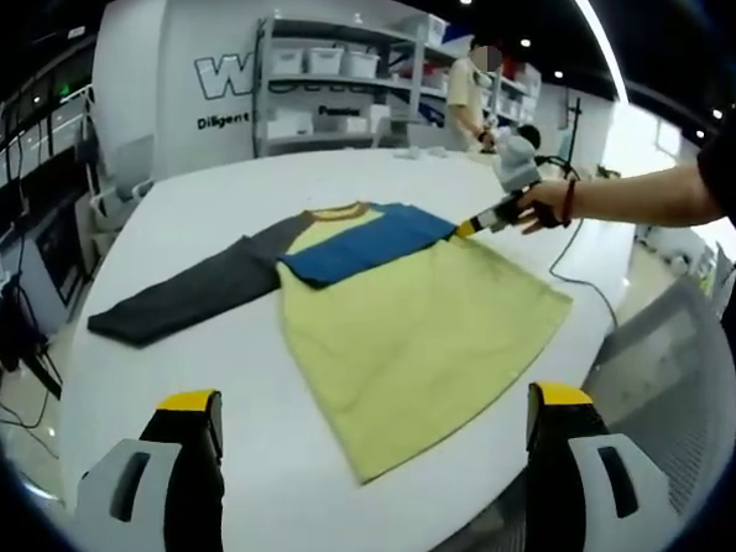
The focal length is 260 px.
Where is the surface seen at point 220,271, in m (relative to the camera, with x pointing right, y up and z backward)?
(-0.203, 0.005, -0.323)

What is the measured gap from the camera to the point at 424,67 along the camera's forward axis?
252.1cm

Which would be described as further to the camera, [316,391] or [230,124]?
[230,124]

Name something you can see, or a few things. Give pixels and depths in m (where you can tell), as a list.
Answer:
- table [218, 222]: 0.457 m
- red band [569, 201]

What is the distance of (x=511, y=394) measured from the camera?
20.5cm

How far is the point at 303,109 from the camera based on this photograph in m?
2.304

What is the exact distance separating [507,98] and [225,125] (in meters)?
4.312

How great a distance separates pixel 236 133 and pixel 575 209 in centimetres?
271.8

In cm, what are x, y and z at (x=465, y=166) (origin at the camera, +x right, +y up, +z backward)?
(44.9, 50.2, -107.9)

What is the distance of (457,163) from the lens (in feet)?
3.625

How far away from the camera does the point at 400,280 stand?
0.341 metres

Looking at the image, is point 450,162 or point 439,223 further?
point 450,162

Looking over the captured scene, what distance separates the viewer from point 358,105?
2.585m

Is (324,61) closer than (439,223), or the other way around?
(439,223)

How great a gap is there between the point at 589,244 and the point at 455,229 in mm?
433

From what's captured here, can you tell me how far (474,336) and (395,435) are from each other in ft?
0.466

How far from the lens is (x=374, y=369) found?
22.9 cm

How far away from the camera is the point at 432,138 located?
143.0 centimetres
